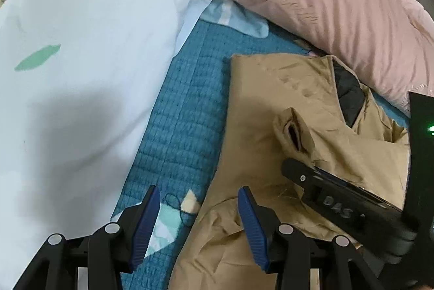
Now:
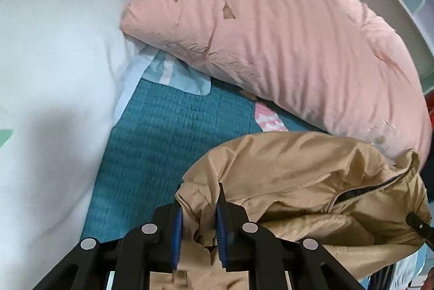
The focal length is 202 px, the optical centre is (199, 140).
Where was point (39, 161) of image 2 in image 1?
[89, 77]
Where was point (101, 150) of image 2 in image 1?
[161, 76]
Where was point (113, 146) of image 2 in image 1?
[173, 75]
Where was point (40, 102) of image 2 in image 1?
[95, 21]
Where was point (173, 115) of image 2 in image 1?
[235, 51]
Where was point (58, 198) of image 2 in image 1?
[107, 121]
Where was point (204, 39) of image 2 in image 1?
out of view
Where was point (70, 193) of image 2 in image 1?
[122, 116]
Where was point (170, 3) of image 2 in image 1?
out of view
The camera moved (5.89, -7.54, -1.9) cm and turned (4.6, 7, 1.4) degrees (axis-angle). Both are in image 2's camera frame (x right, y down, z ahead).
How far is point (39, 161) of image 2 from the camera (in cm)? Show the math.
Match in image 1: (89, 77)
Lens distortion: too large to triangulate
Depth ≈ 19.2 cm
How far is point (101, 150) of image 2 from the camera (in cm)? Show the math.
Match in image 1: (161, 76)
Lens distortion: too large to triangulate
Depth ≈ 25.9 cm
